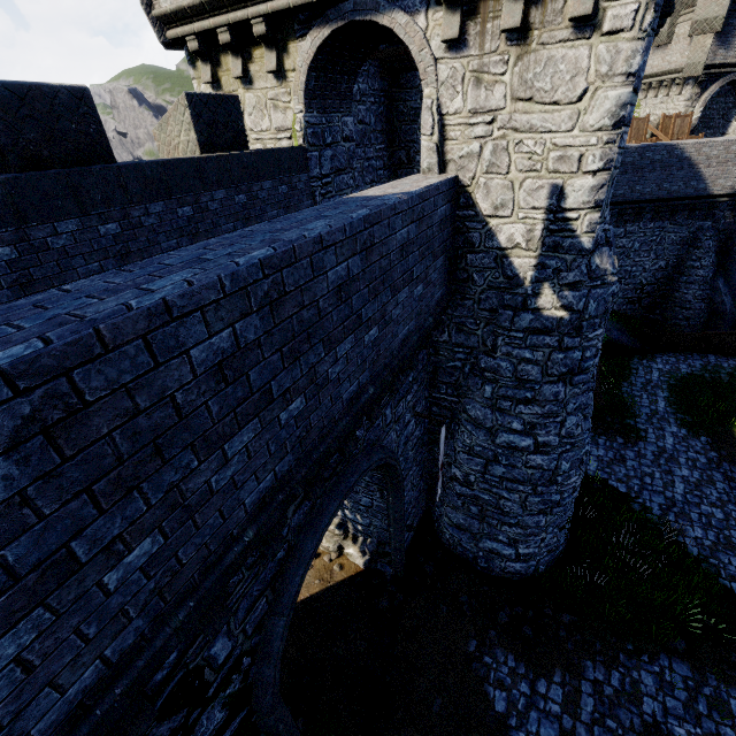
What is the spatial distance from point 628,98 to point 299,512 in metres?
8.37

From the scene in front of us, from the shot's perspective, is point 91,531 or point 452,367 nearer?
point 91,531

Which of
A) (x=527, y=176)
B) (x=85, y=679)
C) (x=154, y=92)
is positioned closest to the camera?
(x=85, y=679)

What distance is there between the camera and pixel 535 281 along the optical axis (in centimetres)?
777

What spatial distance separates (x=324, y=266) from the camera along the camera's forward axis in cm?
403

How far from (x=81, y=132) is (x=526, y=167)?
7.31 m

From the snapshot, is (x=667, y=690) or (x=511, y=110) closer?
(x=511, y=110)

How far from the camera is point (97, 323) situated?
85.3 inches

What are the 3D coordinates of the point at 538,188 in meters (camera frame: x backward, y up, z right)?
(-6.99, 3.42, 3.24)

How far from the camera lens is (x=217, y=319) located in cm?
291

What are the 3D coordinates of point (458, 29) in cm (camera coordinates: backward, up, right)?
(-625, 576, 153)

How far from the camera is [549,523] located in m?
10.5

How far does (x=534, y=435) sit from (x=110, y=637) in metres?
8.89

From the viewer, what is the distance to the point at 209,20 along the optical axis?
7918mm

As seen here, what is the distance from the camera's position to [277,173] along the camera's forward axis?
8.00 m

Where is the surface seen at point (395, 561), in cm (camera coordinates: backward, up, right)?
(-1120, -590, 82)

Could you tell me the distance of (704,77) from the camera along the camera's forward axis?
67.0 ft

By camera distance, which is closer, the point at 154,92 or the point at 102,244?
the point at 102,244

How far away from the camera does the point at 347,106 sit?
9.61 metres

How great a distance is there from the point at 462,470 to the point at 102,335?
394 inches

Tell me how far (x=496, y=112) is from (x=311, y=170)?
4.32 meters

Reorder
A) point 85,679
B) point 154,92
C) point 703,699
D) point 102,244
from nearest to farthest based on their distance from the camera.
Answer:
point 85,679
point 102,244
point 703,699
point 154,92

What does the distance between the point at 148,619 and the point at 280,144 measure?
31.7 feet
